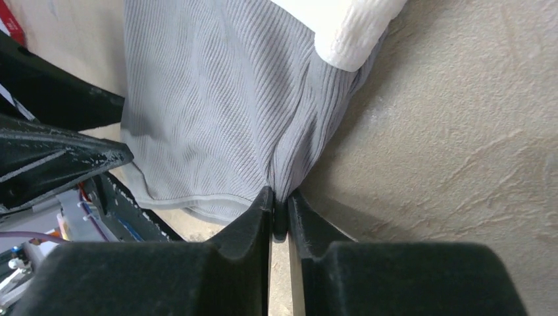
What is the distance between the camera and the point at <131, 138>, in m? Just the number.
0.226
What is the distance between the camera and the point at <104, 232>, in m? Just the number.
0.502
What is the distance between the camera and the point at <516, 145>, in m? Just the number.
0.083
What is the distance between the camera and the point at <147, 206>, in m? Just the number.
0.244
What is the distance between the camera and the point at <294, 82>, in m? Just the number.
0.117
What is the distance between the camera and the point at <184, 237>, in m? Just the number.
0.284
